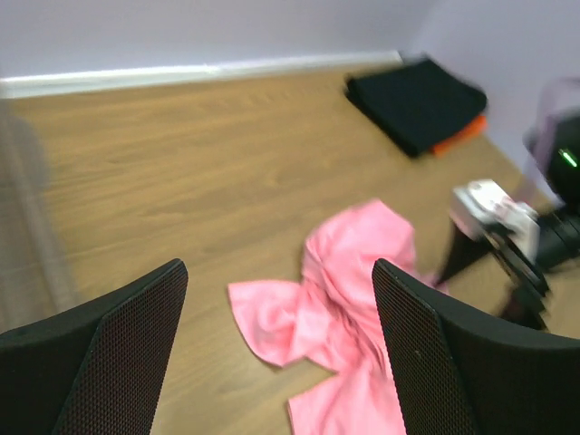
- How far away from the viewer does the spot at [475, 327] sit?
- 0.075 m.
- Length of the straight line joining the spot at [170, 216] and the spot at [218, 411]?
- 0.229 m.
- How much distance separates the camera from the spot at [218, 411]?
- 0.334 m.
- What's the range from the camera to the spot at [205, 154]?
- 0.511 m.
- How far off is the spot at [170, 216] from whoever took this picture?
- 0.438 m.
- Is the spot at [522, 215] less than 0.4 m from the camera? (yes/no)
- Yes.
- Range to the spot at [67, 206]?
- 0.404 m.
